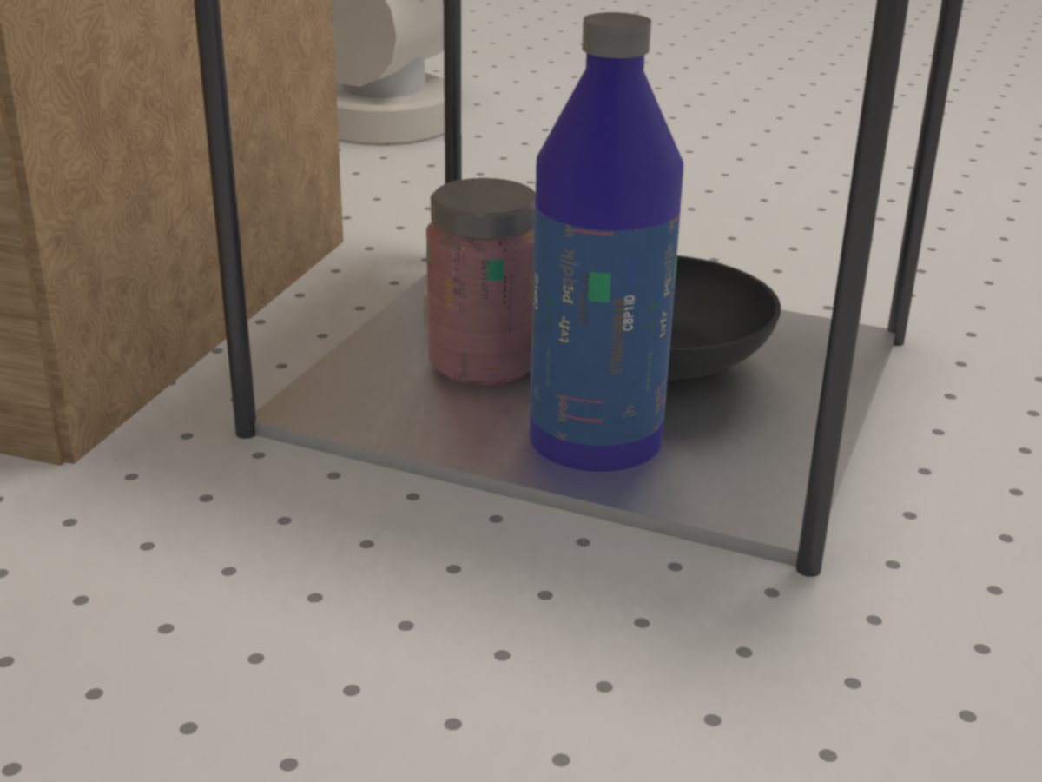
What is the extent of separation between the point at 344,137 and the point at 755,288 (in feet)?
1.57

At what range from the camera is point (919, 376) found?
0.76 metres

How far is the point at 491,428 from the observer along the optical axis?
68.2 centimetres

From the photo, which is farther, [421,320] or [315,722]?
[421,320]

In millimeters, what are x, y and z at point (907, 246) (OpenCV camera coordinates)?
(225, -84, 765)

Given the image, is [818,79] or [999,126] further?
[818,79]

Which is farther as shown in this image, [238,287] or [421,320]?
[421,320]

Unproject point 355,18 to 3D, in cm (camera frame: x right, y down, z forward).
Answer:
(-13.5, -30.4, 107.7)

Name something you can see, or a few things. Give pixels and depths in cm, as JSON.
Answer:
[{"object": "jar", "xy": [480, 280], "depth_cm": 68.7}]

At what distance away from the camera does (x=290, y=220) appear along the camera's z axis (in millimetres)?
843

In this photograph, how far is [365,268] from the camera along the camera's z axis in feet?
2.91

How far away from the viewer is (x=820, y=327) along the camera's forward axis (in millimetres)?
798

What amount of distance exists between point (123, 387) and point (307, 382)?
9.7 cm

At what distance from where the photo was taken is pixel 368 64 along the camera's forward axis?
1.09 metres

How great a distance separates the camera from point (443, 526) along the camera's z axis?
24.26 inches

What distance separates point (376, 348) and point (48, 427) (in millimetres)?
191

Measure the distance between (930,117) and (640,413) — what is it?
25.1 centimetres

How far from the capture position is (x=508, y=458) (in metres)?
0.66
